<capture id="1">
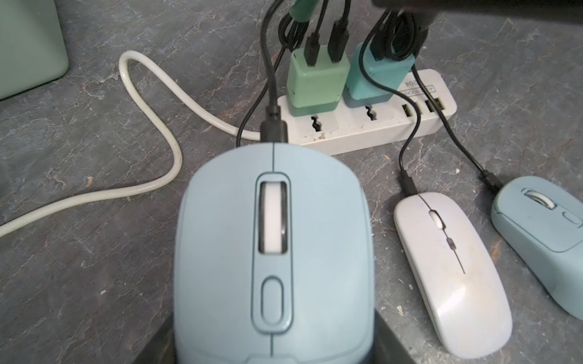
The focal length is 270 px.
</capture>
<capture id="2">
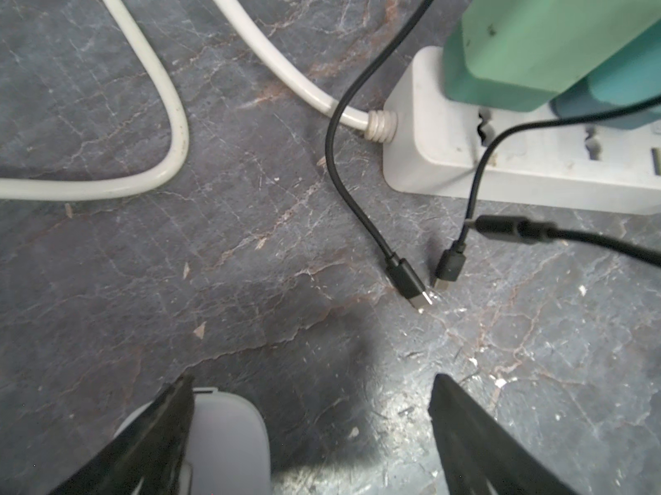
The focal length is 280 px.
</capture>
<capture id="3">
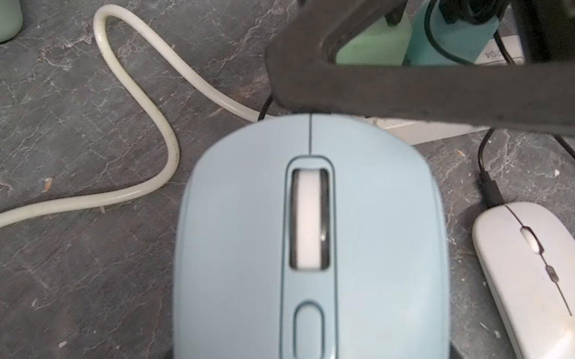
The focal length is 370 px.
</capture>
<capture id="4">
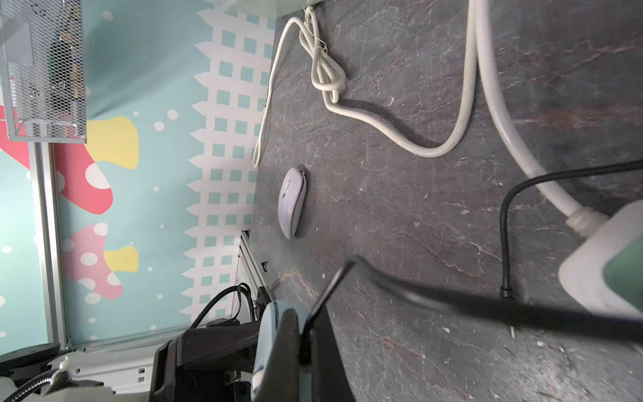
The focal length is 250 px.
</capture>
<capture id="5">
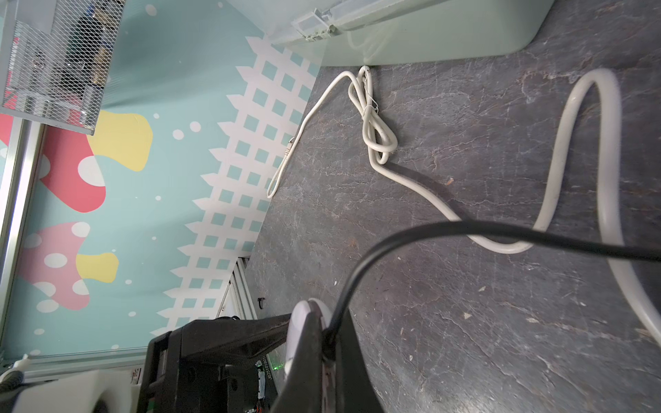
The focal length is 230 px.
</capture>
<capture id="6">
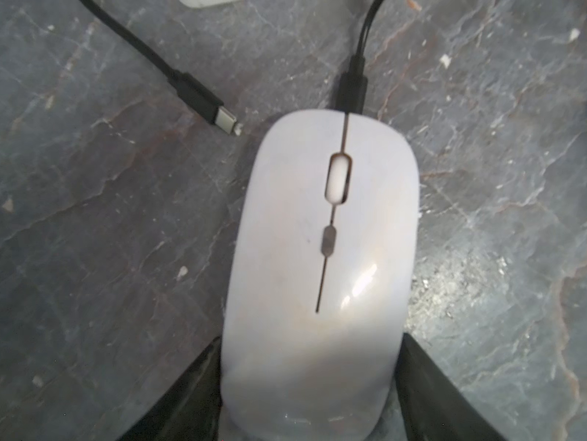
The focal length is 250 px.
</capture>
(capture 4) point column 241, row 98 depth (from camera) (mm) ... 600
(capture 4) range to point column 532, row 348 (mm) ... 165
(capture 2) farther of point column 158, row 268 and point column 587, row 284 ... point column 587, row 284
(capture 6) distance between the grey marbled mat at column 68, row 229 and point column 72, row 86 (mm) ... 54
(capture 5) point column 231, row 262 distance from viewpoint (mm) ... 646
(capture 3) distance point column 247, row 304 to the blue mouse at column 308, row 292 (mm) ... 12
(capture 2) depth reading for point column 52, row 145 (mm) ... 107
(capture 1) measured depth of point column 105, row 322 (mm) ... 187
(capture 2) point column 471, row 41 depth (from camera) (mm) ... 95
